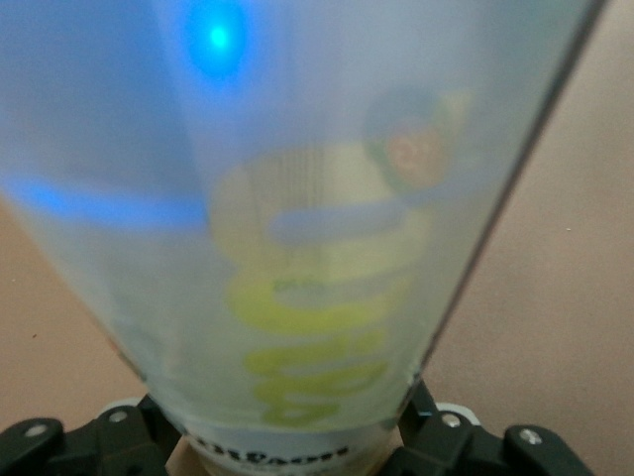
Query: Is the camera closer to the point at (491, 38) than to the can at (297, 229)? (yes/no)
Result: No.
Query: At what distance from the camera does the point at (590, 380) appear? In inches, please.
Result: It's roughly 7.1 inches from the lens.
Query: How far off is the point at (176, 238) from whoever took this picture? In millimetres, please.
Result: The camera is 144 millimetres from the point at (176, 238).
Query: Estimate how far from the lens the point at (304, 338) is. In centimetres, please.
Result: It's roughly 11.5 centimetres from the lens.
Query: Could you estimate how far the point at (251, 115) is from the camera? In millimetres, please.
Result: Depth: 175 millimetres.
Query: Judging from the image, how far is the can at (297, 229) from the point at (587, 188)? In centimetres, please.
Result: I'd say 23.6 centimetres.
